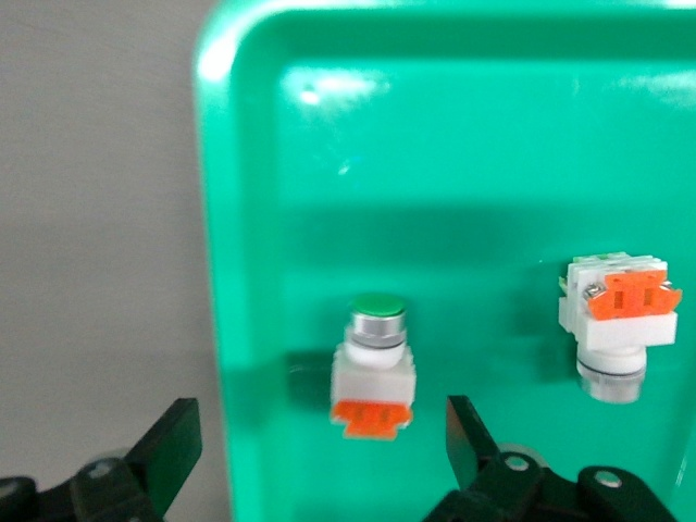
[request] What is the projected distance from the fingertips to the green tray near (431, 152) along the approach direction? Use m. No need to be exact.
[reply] Around 0.03 metres to go.
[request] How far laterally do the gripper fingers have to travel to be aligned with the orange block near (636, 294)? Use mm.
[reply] It's 128 millimetres right.
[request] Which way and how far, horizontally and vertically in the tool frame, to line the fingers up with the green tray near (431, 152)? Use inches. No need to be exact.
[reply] Shift 2 inches right and 4 inches up.
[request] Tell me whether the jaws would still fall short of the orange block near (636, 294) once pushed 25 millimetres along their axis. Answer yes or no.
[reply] No.
